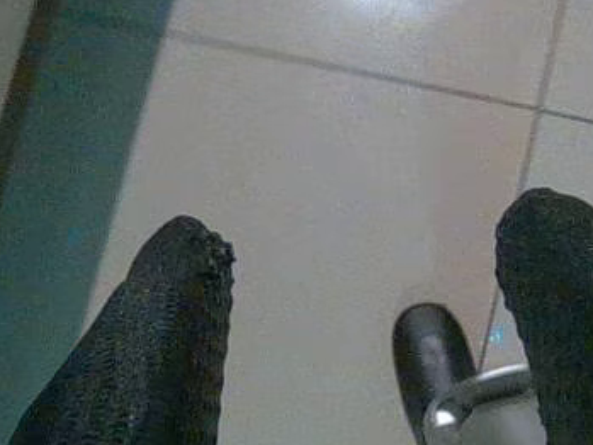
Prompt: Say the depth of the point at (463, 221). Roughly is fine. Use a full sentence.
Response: The camera is separated from the point at (463, 221) by 25 inches.

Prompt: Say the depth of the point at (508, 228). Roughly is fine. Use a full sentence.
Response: The camera is separated from the point at (508, 228) by 4 inches.

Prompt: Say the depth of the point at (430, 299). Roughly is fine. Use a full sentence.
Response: The camera is separated from the point at (430, 299) by 25 inches.

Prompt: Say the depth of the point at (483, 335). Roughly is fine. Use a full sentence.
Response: The camera is separated from the point at (483, 335) by 25 inches.

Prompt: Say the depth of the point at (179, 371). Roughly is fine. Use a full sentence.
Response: The camera is separated from the point at (179, 371) by 3 inches.

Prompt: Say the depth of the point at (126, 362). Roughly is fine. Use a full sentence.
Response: The camera is separated from the point at (126, 362) by 3 inches.

